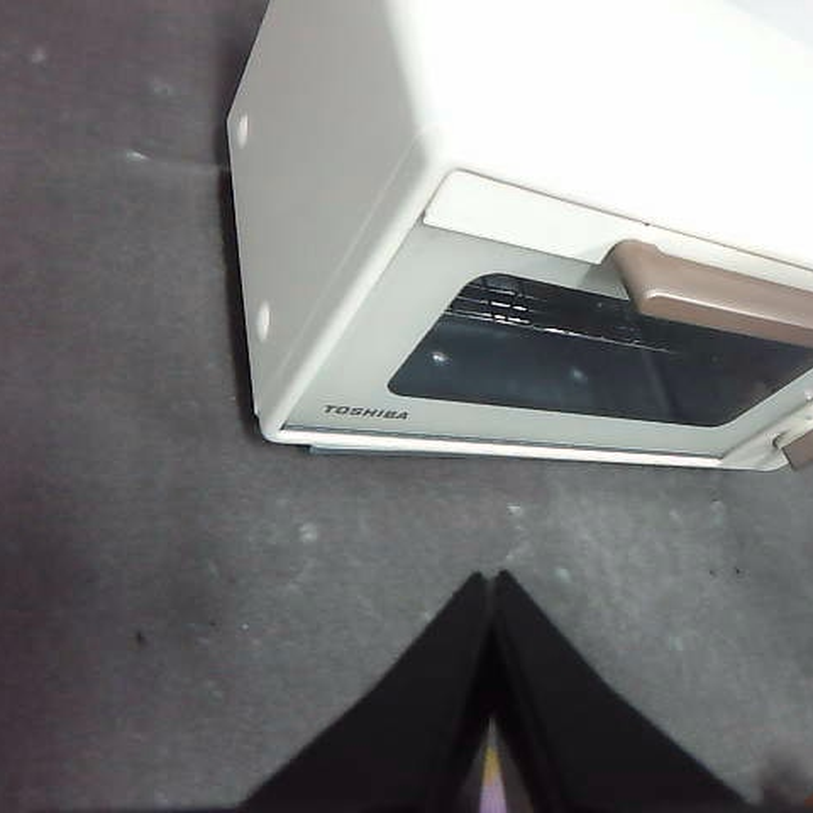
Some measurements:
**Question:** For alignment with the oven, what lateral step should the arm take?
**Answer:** right by 4.2 cm

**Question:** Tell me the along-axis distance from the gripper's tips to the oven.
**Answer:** 16.5 cm

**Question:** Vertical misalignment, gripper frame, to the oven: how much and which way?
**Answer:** up by 3.9 cm

